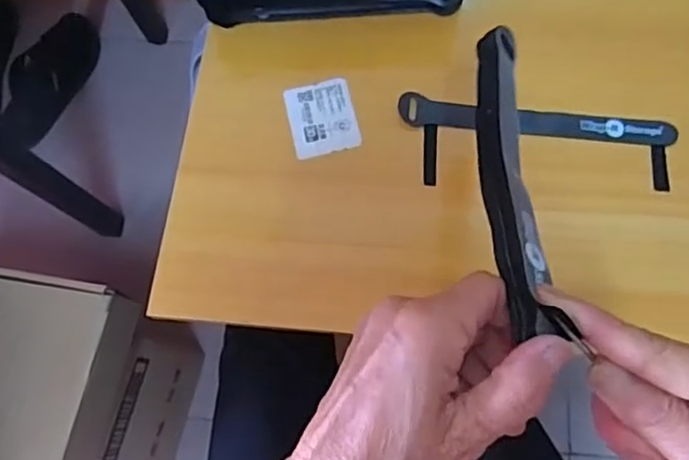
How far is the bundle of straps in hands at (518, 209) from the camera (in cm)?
29.9
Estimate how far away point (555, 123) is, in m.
0.450
